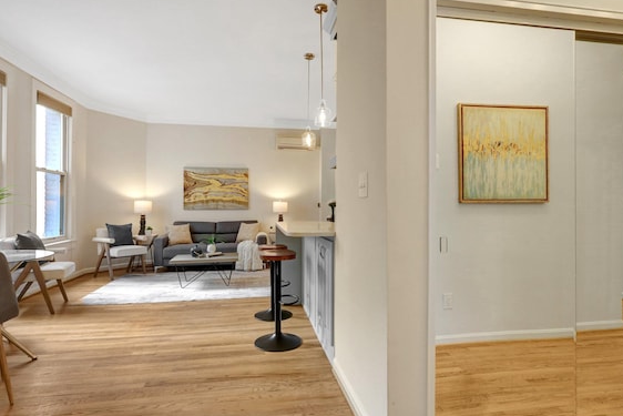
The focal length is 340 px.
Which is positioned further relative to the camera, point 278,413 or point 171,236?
point 171,236

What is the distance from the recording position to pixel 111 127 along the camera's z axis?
6.02 m

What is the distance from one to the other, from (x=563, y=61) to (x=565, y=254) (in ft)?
3.12

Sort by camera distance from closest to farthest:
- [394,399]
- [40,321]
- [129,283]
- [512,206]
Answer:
1. [394,399]
2. [512,206]
3. [40,321]
4. [129,283]

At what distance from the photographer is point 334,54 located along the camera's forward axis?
13.1 feet

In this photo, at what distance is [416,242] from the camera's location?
1.41 meters

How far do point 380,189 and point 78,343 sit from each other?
2775mm

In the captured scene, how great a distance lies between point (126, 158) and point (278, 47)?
399 cm

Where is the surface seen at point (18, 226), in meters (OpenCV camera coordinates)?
(-3.52, 0.23, 4.15)

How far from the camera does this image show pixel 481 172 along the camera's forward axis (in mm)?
1640

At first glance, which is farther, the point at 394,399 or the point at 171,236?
the point at 171,236

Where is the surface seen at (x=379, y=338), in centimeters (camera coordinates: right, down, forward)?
(30, 57, 147)

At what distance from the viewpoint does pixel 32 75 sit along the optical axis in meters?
4.36

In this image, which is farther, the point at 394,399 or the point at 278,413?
the point at 278,413

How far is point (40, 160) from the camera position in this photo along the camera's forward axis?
4.76 meters

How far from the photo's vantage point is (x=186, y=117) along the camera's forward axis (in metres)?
6.68

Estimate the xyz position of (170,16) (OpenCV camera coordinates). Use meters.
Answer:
(-1.30, -1.77, 3.18)

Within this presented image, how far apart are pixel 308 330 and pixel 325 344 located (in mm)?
496

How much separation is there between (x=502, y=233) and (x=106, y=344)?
294 centimetres

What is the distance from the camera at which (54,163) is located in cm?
506

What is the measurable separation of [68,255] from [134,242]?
2.98 feet

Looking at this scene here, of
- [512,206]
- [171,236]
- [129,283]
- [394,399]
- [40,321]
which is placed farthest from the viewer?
[171,236]

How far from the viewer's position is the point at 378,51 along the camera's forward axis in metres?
1.48
